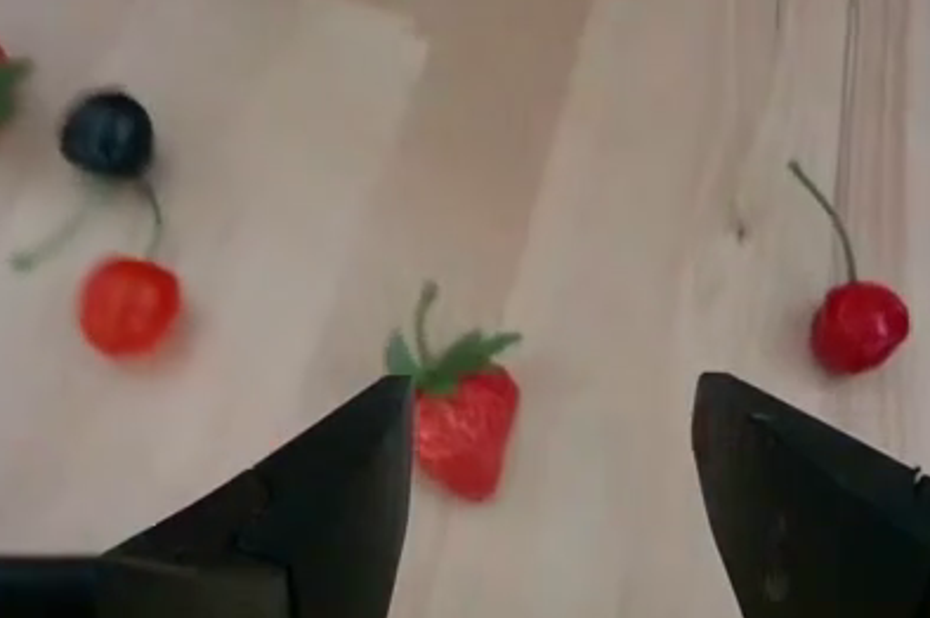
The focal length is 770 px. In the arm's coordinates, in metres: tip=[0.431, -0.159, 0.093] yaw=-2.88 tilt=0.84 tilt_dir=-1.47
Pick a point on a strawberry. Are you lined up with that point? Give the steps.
Strawberry: at (463, 421)
Where the gripper would land if lowered vertically: (443, 525)
Offset right in the image ≈ 0.000 m
Offset up in the image ≈ 0.019 m
Image right, in the arm's axes = (cos(yaw), sin(yaw)) = (cos(-2.88), sin(-2.88)) = (-0.966, -0.259)
Image up, in the arm's axes = (-sin(yaw), cos(yaw)) = (0.259, -0.966)
Move = offset right · image right + offset up · image up = 0.000 · (-0.966, -0.259) + 0.019 · (0.259, -0.966) = (0.005, -0.018) m
New position = tip + move = (0.431, -0.159) + (0.005, -0.018) = (0.436, -0.177) m
Length of the move = √(0.005² + (-0.018)²) = 0.019 m
Lined up (within 0.02 m)? 0.019 < 0.02, so yes
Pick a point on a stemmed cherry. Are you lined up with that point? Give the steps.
Stemmed cherry: at (858, 321)
Where the gripper would land if lowered vertically: (443, 525)
Offset right in the image ≈ 0.112 m
Offset up in the image ≈ 0.054 m
Image right, in the arm's axes = (cos(yaw), sin(yaw)) = (cos(-2.88), sin(-2.88)) = (-0.966, -0.259)
Image up, in the arm's axes = (-sin(yaw), cos(yaw)) = (0.259, -0.966)
Move = offset right · image right + offset up · image up = 0.112 · (-0.966, -0.259) + 0.054 · (0.259, -0.966) = (-0.094, -0.081) m
New position = tip + move = (0.431, -0.159) + (-0.094, -0.081) = (0.337, -0.240) m
Length of the move = √((-0.094)² + (-0.081)²) = 0.124 m
Lined up (within 0.02 m)? 0.124 ≥ 0.02, so no
